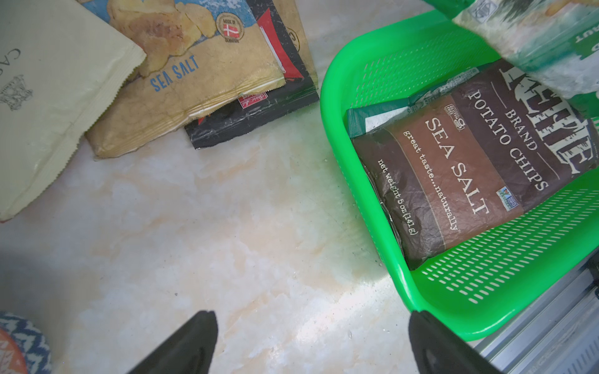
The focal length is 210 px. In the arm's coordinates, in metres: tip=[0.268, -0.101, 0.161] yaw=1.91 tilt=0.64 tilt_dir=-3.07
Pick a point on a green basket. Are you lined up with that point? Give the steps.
Green basket: at (479, 282)
Where the gripper would land, going straight down: (281, 263)
Gap right in the picture ≈ 0.196 m
Gap up in the picture ≈ -0.014 m
Picture right, in the arm's axes = (cos(yaw), sin(yaw)) = (cos(1.91), sin(1.91)) = (-0.333, 0.943)
Picture up, in the arm's axes = (-sin(yaw), cos(yaw)) = (-0.943, -0.333)
Move = gap right × picture right + gap up × picture up = 0.196 × (-0.333, 0.943) + (-0.014) × (-0.943, -0.333) = (-0.052, 0.189) m
New position = tip + move = (0.268, -0.101) + (-0.052, 0.189) = (0.216, 0.088) m
Distance to move = √((-0.052)² + 0.189²) = 0.196 m
Lined up (within 0.02 m)? 0.196 ≥ 0.02, so no
